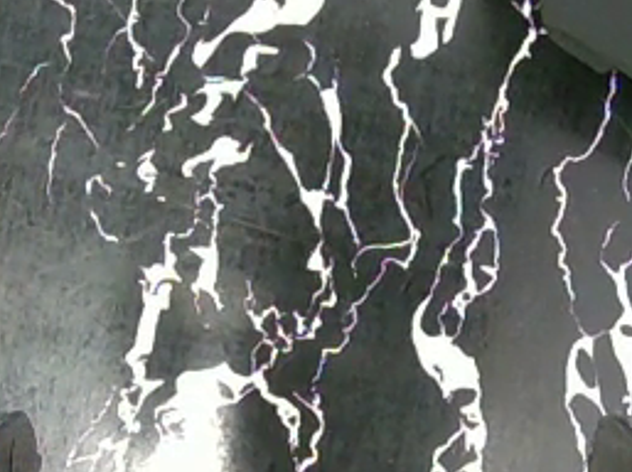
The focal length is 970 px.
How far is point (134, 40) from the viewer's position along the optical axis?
1.080 ft

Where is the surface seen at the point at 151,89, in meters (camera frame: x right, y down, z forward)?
(-0.055, -0.049, 0.328)

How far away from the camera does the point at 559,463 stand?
1.066ft

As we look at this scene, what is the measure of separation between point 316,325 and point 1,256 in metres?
0.107

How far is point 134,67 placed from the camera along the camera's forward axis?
32.8cm

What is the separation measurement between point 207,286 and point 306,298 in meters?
0.033

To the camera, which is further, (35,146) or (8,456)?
(35,146)

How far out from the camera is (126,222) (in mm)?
324

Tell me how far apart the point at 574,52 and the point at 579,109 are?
0.032m

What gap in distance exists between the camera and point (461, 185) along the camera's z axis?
0.331m

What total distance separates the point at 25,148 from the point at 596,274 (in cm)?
19.8

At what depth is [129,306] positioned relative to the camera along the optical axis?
32.2cm

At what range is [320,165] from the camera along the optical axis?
329mm

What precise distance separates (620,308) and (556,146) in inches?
2.36

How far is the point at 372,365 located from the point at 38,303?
11.4cm

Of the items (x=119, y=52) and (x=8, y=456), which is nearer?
(x=8, y=456)

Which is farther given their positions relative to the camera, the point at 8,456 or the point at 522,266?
the point at 522,266

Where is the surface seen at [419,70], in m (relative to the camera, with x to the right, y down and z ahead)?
(0.035, -0.056, 0.333)

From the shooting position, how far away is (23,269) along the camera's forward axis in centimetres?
32.1

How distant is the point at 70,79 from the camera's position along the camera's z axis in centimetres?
32.7

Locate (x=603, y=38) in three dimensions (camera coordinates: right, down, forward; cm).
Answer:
(8.7, -5.9, 29.4)
